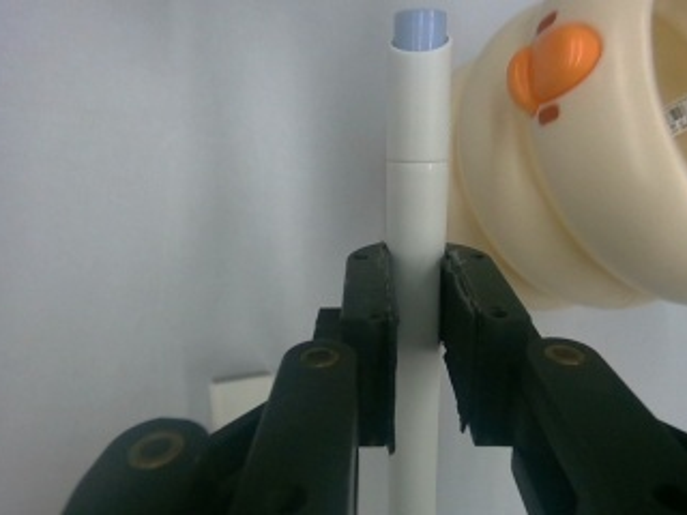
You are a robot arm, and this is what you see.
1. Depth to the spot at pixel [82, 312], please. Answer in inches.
5.8in
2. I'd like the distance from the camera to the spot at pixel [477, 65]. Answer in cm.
14.0cm
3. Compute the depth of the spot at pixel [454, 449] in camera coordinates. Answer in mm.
175mm
